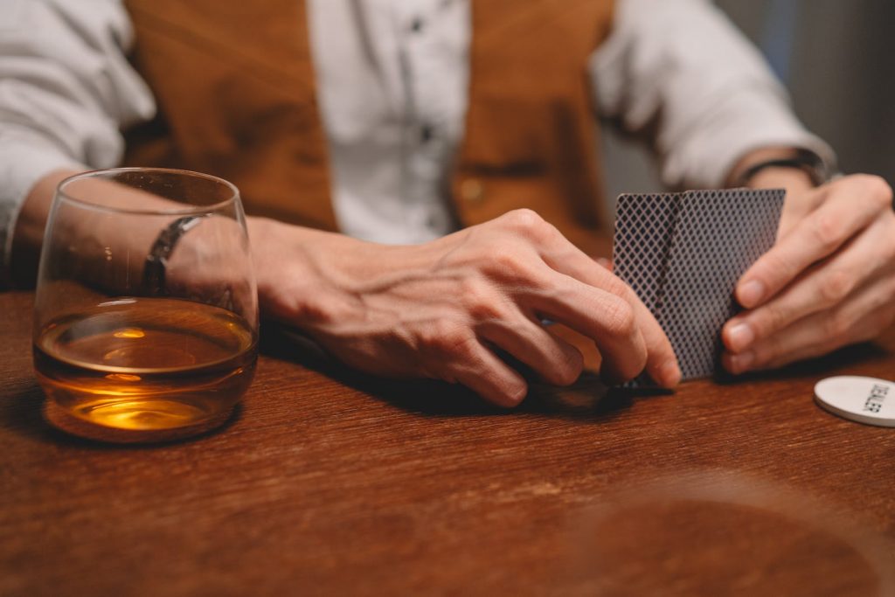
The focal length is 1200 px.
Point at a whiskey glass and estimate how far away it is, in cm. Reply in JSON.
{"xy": [143, 305], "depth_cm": 47.7}
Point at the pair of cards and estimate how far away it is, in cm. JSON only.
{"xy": [692, 260], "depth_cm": 57.2}
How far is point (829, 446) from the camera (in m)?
0.518
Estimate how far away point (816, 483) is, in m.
0.484
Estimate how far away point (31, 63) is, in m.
0.771
